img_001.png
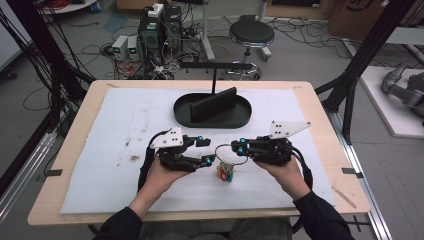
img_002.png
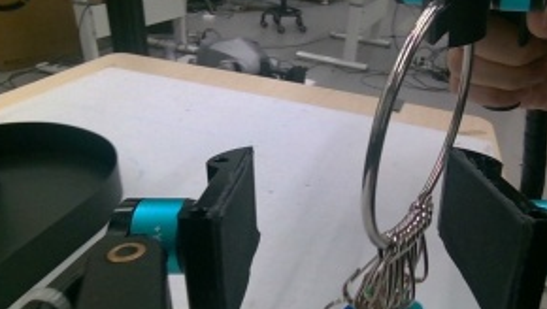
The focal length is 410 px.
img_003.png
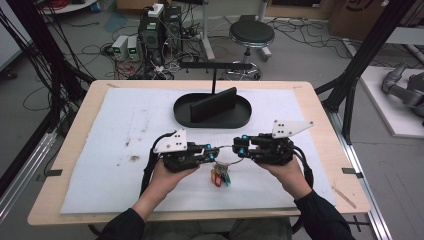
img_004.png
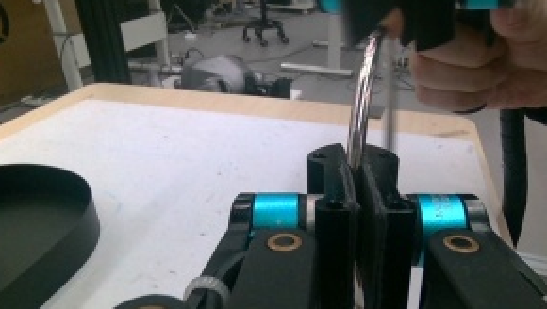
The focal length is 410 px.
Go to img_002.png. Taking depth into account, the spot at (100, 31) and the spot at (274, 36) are 1.38 metres apart.
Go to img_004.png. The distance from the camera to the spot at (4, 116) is 2.18 metres.
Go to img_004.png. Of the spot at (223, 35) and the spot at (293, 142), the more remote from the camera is the spot at (223, 35).
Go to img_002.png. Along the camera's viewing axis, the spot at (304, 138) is 0.42 metres out.
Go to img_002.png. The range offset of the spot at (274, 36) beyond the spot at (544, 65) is 2.94 metres.
